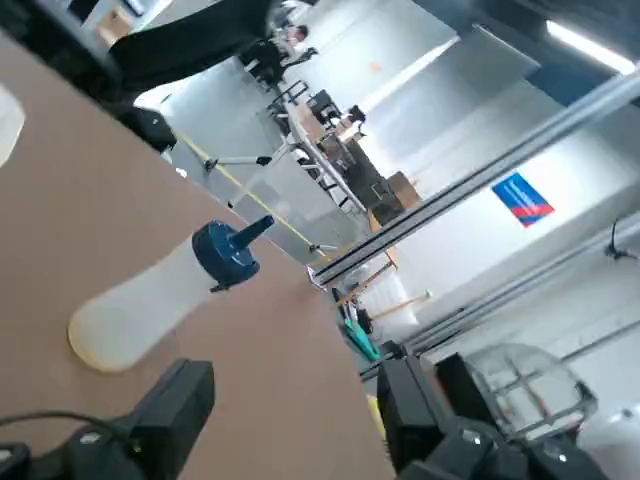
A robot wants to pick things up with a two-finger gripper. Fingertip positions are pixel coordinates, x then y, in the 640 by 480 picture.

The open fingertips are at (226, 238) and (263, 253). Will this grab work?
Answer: Yes

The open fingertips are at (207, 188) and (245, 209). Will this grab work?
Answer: No

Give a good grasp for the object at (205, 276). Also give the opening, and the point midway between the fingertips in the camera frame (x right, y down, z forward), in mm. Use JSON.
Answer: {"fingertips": [[234, 219], [258, 258]], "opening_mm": 39, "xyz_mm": [-64, -4, 323]}

